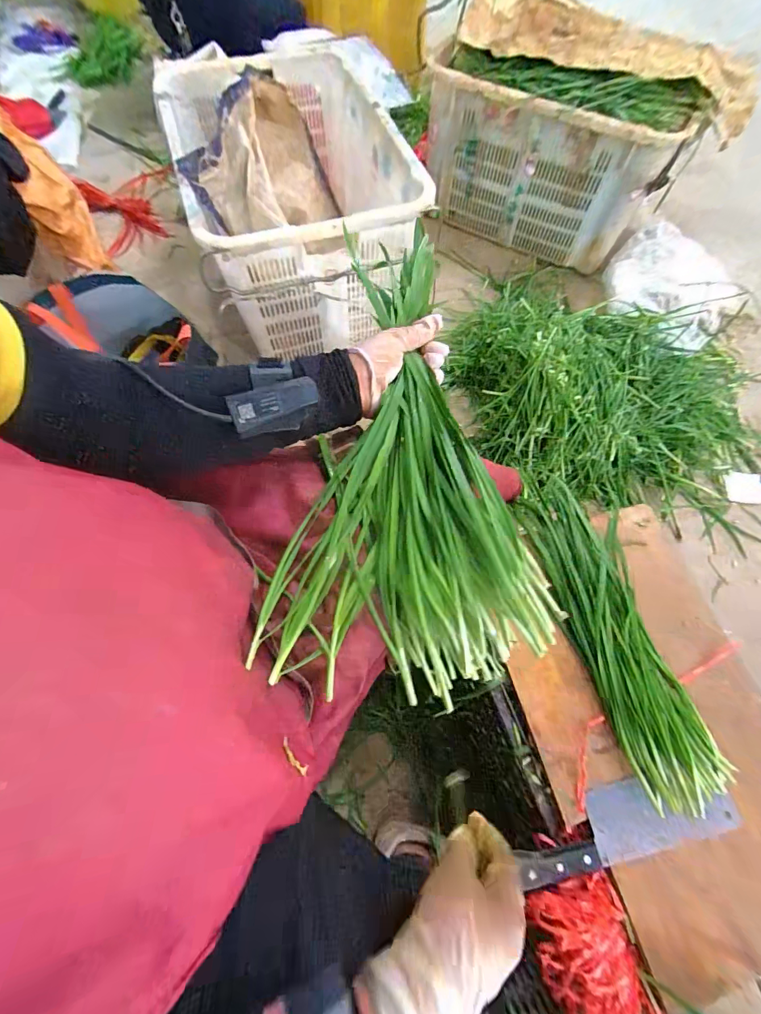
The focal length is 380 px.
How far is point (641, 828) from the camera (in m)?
0.413
